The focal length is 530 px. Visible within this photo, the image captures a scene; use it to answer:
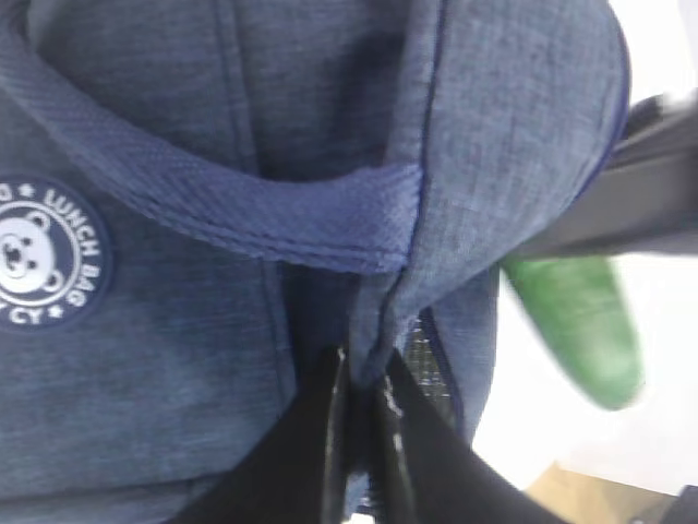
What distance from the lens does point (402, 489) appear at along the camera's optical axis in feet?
0.23

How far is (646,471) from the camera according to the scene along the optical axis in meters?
1.28

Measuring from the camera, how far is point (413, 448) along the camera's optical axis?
78 mm

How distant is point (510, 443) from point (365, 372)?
0.36 meters

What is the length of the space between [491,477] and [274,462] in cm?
2.9

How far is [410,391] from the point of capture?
0.09m

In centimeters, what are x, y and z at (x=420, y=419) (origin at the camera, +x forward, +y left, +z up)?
(8.6, -1.1, -2.8)

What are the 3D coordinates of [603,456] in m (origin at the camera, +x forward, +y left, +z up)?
(1.382, -0.649, -0.543)

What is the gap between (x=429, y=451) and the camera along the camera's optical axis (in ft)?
0.25

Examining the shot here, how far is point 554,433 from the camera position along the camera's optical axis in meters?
0.44

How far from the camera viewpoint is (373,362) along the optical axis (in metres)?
0.10

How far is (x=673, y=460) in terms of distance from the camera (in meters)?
1.20

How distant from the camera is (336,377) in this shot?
9.9 centimetres

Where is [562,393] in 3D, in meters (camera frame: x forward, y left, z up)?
(0.447, -0.176, -0.124)
